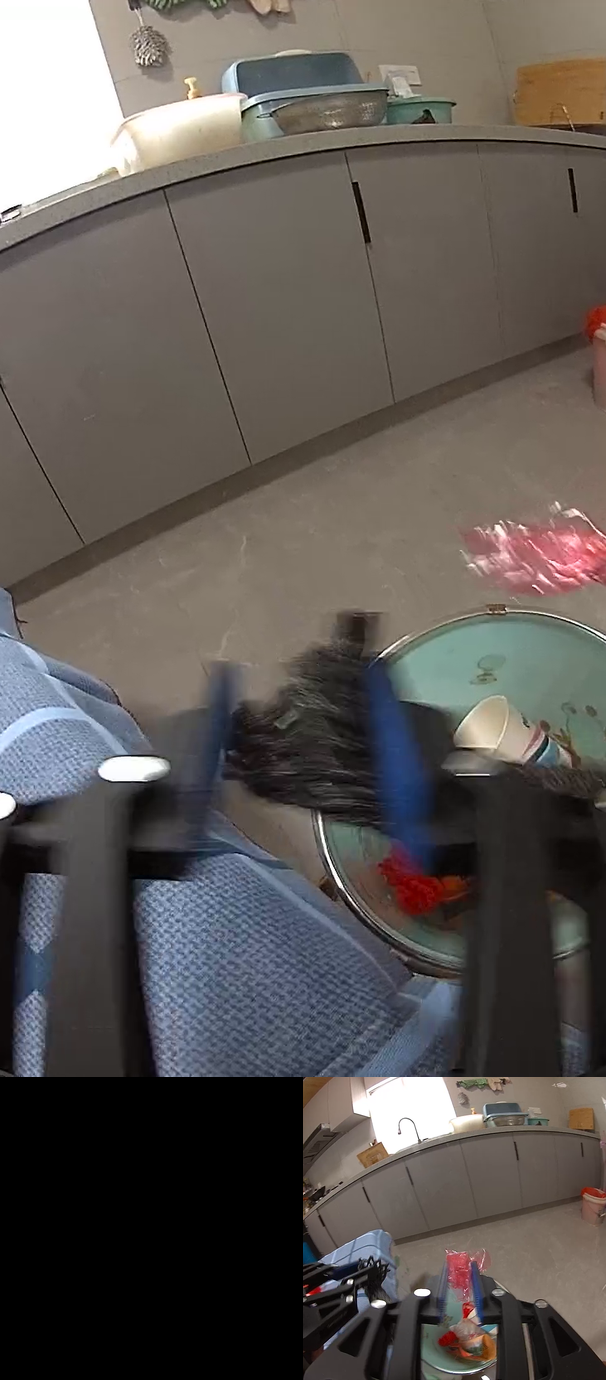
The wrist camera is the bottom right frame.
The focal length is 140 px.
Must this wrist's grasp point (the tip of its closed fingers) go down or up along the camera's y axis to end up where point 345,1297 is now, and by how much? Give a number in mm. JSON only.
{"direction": "down", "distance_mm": 23}

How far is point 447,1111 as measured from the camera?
116.2 centimetres

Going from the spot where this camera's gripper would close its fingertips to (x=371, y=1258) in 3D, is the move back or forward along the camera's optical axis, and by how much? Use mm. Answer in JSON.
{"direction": "forward", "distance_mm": 32}

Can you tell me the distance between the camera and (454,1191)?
1061mm

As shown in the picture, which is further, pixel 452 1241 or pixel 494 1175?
pixel 452 1241

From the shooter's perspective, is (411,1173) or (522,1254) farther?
(411,1173)

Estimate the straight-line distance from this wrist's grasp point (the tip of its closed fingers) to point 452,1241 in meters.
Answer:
1.03

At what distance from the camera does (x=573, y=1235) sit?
2.551 feet

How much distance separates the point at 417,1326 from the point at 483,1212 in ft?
3.76

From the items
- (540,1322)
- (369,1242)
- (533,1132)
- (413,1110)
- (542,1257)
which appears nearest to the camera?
(540,1322)

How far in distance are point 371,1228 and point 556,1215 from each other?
66.09 inches

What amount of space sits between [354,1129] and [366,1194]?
1079 millimetres

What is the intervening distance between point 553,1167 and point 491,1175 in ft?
1.92

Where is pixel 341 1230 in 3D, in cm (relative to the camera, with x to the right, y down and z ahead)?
(-121.8, 1.9, 119.5)

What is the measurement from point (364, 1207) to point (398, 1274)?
2.932 feet

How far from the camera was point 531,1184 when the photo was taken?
1030 millimetres

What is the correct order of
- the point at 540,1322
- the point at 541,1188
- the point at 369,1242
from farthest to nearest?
1. the point at 541,1188
2. the point at 369,1242
3. the point at 540,1322

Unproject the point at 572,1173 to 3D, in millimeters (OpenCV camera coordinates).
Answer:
(1108, -529, 946)

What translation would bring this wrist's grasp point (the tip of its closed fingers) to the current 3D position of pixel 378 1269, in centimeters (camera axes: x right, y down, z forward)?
(-10.3, 1.4, 3.4)

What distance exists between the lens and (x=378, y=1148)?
1211 millimetres

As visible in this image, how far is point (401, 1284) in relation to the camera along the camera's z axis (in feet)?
1.60

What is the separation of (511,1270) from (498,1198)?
23.31 inches

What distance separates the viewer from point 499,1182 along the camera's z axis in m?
1.03

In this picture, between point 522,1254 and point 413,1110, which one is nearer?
point 522,1254

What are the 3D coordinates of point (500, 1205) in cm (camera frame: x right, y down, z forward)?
(37.8, -19.2, 112.3)

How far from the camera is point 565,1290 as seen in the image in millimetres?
510

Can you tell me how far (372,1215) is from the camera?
113.4cm
